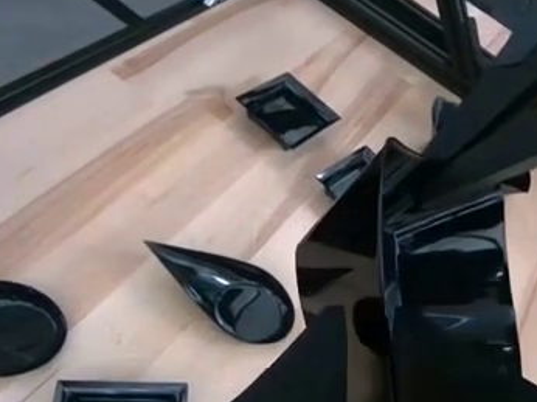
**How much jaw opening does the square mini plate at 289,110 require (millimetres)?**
59 millimetres.

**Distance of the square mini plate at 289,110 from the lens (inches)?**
15.9 inches.

